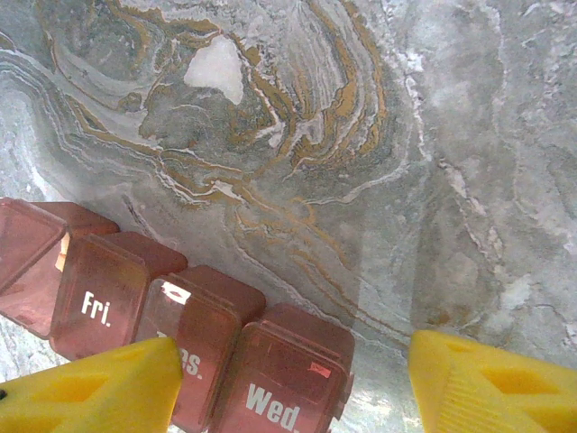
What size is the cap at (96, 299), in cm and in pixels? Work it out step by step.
Real size ≈ 4.3 cm
Edge pixels: (58, 353), (142, 236)
Size in pixels = √((142 − 58)² + (353 − 236)²) = 144 px
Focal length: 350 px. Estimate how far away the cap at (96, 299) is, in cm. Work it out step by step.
Distance from the camera = focal length × real size ÷ size in pixels = 350 × 4.3 ÷ 144 = 10.5 cm
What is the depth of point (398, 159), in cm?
9.5
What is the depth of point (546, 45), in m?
0.083
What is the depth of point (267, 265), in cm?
10.9
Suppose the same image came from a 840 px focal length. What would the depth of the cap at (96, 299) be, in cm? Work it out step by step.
Distance from the camera = focal length × real size ÷ size in pixels = 840 × 4.3 ÷ 144 = 25.1 cm
